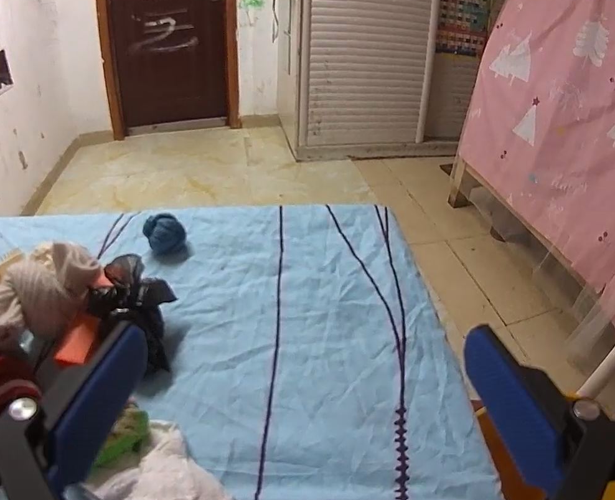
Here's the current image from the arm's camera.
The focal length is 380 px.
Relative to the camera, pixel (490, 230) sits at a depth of 63.8 inches.
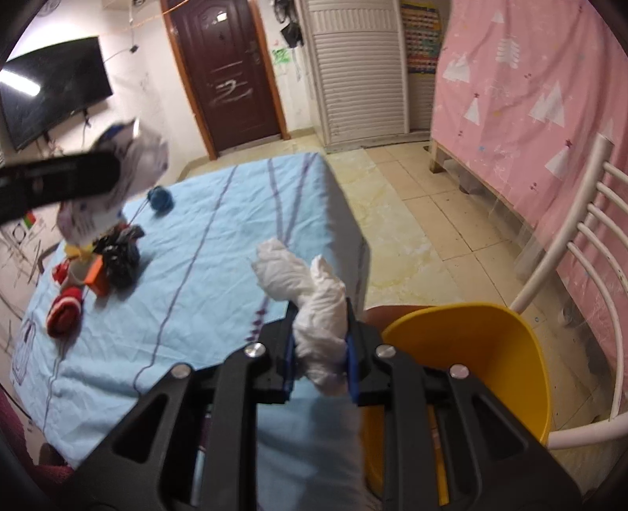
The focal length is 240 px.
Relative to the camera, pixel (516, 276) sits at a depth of 33.8 inches.
